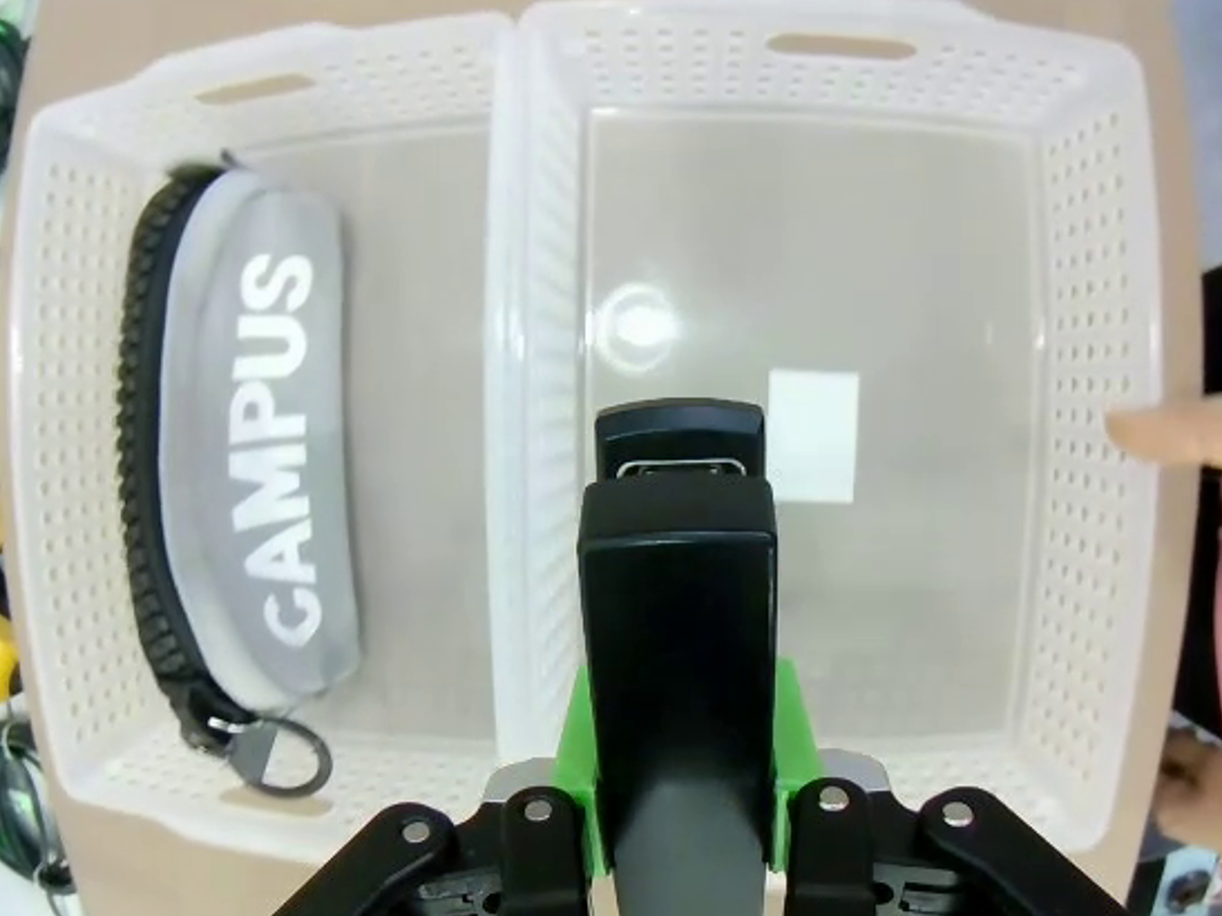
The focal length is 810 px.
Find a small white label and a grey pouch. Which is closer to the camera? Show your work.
Small white label: at (812, 468), depth ≈ 31.5 cm
Grey pouch: at (231, 367), depth ≈ 25.4 cm
Depths: 25.4 < 31.5
Closer: grey pouch
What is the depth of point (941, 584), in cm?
31.8
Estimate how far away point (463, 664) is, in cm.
32.6
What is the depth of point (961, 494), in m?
0.314
